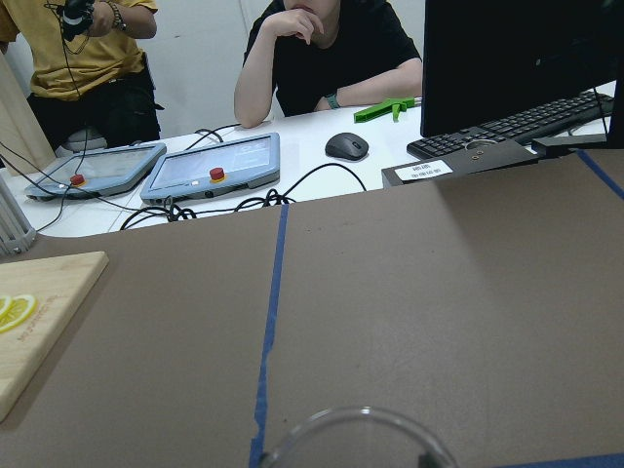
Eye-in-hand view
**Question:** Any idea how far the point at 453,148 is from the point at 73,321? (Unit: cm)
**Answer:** 69.9 centimeters

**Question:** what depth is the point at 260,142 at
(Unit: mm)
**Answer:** 1048 millimeters

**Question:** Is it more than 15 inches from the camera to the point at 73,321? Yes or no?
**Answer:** Yes

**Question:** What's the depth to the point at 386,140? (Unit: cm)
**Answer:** 100.3 centimeters

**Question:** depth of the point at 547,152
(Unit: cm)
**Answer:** 74.7 centimeters

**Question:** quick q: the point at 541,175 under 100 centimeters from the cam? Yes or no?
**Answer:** Yes

